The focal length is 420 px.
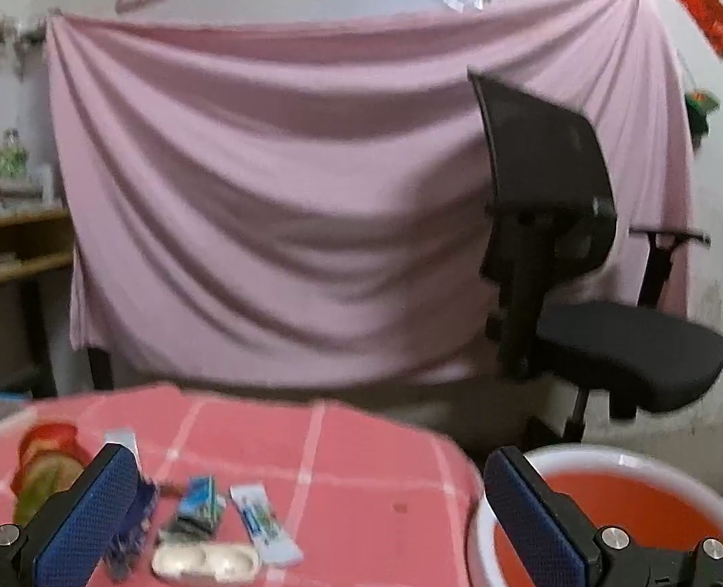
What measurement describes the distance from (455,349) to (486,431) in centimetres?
32.6

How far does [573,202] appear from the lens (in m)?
0.496

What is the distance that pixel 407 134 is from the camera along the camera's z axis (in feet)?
3.224

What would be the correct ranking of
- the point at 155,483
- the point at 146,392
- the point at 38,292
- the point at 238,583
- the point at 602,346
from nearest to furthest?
the point at 238,583 → the point at 155,483 → the point at 146,392 → the point at 602,346 → the point at 38,292

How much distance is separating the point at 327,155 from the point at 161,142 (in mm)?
431

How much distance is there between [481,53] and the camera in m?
0.927

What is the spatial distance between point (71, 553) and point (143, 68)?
3.960 feet

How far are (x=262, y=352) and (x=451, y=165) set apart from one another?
0.673 metres

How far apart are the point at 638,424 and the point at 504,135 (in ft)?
3.738

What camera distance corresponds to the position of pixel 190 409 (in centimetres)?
33.3

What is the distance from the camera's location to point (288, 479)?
268 mm

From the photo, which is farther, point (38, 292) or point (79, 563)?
point (38, 292)

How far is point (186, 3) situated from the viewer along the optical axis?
92.3cm

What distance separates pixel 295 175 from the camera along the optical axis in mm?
972

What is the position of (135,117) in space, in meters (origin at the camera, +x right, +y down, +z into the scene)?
(-0.579, -0.484, 0.916)

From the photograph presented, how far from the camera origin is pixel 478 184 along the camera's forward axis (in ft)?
3.188

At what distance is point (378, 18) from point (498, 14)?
0.329 metres

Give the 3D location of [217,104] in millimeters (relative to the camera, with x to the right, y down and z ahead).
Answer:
(-355, -499, 953)

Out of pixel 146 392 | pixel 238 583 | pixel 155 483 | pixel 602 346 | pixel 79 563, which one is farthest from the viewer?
pixel 602 346

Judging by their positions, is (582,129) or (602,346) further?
(582,129)

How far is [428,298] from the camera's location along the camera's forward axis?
1.038 metres

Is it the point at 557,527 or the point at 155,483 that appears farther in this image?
the point at 155,483

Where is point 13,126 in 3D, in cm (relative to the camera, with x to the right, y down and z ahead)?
(-114.5, -61.1, 95.5)
